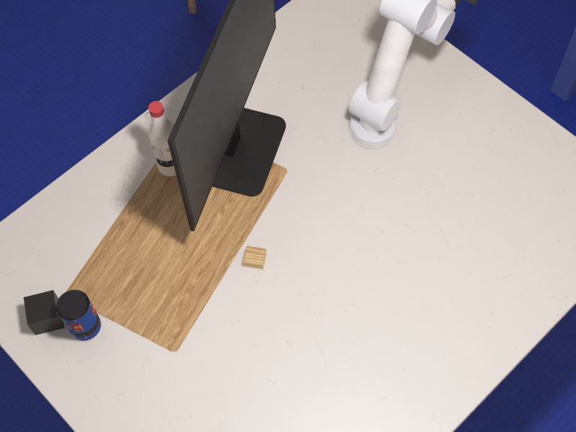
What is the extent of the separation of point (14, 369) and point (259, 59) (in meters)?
1.317

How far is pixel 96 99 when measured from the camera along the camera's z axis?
126.32 inches

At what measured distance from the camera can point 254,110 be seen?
2141 mm

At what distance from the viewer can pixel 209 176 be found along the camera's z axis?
1.887 metres

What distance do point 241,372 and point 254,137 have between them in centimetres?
55.8

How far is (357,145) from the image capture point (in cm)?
210.3

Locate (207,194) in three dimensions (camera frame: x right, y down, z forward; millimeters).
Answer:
(-169, -46, 1900)

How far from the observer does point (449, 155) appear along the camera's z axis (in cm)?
208.5

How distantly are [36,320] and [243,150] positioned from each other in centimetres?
59.7

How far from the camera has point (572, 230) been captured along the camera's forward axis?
1989 mm

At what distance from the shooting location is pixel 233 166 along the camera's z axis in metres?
2.069

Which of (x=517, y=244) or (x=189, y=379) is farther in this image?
(x=517, y=244)

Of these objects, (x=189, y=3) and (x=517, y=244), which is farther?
(x=189, y=3)

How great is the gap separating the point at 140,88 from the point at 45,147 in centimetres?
39.1

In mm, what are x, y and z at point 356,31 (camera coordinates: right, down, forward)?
(170, -457, 2259)

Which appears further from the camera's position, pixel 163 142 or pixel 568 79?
pixel 568 79

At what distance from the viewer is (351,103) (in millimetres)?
2018
